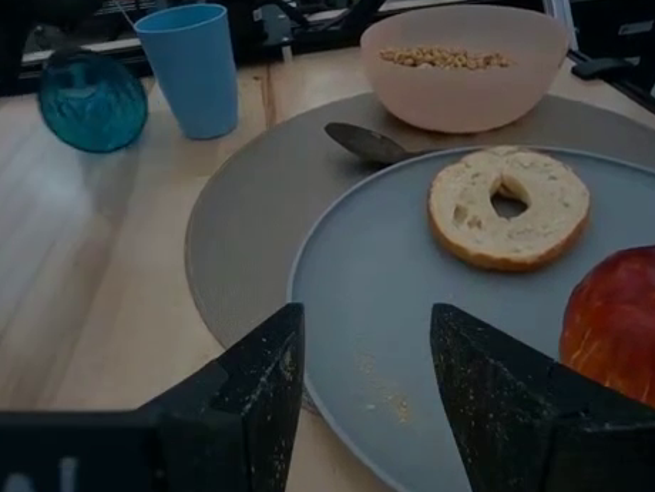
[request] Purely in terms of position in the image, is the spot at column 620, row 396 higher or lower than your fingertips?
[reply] lower
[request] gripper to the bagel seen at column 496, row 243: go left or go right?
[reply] right
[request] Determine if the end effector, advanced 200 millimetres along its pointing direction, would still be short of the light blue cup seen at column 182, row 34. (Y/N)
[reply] Y
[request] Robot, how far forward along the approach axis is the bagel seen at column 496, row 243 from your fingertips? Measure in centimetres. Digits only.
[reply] 15.3
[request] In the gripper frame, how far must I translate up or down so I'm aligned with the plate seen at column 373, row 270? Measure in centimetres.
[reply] down: 4.9
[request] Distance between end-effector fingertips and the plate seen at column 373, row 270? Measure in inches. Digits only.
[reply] 6.4
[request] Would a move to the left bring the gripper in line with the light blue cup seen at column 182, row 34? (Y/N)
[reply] Y
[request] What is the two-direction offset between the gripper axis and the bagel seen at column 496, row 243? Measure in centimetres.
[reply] right: 8.2, down: 3.2
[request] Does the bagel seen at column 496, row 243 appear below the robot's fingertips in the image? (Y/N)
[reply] N
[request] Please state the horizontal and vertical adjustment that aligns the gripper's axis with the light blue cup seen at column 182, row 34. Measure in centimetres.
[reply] left: 13.1, up: 9.0
